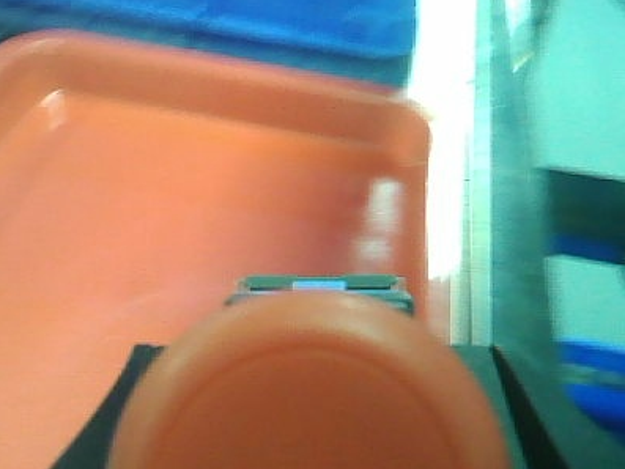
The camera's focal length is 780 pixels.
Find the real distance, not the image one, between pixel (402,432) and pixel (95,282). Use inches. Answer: 11.5 inches
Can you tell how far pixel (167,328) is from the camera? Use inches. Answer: 13.0 inches
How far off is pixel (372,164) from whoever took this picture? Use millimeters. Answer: 429 millimeters
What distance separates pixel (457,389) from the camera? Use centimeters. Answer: 7.6 centimeters
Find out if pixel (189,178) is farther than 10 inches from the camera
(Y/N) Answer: Y
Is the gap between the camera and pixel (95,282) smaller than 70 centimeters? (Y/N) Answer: Y
